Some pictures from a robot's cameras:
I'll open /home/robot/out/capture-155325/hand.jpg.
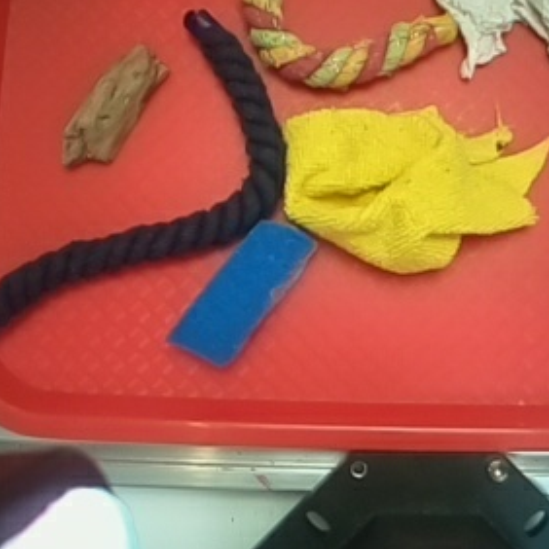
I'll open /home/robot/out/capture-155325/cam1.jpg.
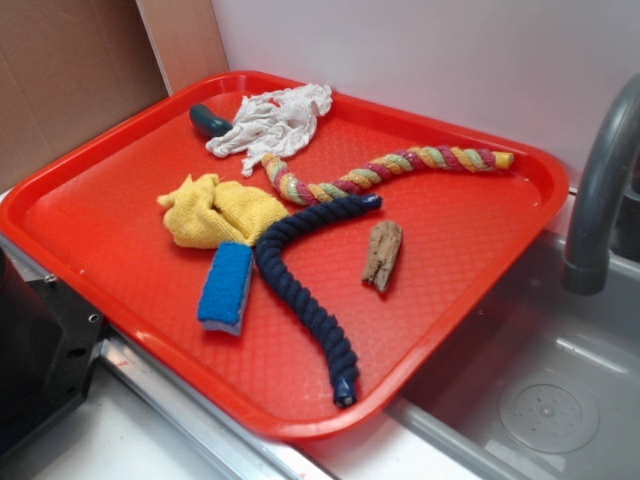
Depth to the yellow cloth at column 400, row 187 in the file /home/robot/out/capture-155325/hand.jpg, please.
Estimated at 28.9 cm.

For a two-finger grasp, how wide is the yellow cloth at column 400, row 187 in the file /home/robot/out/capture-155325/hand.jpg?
My estimate is 7.5 cm.

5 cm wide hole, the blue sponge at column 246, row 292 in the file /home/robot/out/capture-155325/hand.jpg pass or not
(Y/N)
Y

